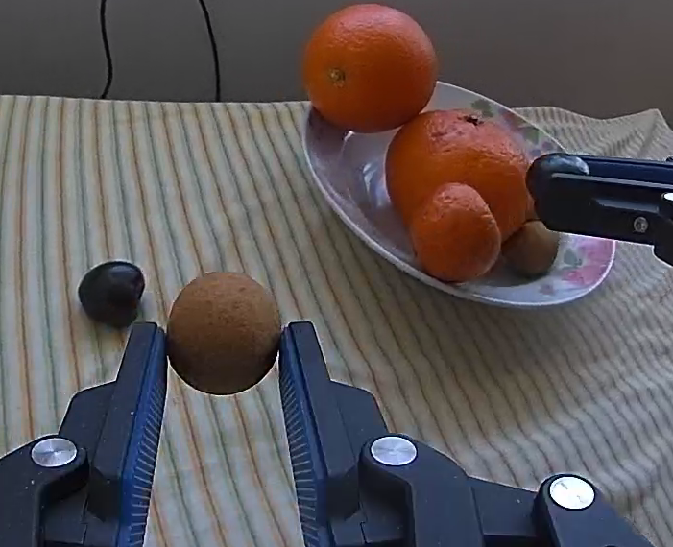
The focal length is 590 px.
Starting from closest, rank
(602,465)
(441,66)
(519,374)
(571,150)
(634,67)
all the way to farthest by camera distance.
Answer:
(602,465) < (519,374) < (571,150) < (441,66) < (634,67)

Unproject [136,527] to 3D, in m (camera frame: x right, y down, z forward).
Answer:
(-0.026, 0.037, 0.075)

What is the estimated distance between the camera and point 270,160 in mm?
305

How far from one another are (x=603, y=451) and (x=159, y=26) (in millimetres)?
424

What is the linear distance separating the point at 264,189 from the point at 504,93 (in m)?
0.44

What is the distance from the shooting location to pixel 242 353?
0.11 metres

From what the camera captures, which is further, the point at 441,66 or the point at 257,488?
the point at 441,66

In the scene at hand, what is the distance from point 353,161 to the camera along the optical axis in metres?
0.30

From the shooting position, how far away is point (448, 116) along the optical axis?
26.7 cm

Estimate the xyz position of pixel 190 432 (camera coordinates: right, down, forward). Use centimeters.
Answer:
(-4.8, 5.6, 19.4)

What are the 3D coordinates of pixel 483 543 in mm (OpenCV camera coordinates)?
(20, 35, 69)

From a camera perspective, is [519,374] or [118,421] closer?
[118,421]

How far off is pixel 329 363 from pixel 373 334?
0.087 feet

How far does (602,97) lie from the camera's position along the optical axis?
0.70m

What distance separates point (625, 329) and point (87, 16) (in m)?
0.42

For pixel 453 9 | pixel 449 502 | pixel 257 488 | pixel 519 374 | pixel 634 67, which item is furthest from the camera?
pixel 634 67

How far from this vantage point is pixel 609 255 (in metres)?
0.28

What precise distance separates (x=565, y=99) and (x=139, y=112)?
56.1cm

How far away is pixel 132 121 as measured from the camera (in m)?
0.29

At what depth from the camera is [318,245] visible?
0.27 metres

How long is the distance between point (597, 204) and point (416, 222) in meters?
0.08

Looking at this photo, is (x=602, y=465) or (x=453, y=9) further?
(x=453, y=9)

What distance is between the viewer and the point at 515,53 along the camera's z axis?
0.59 meters
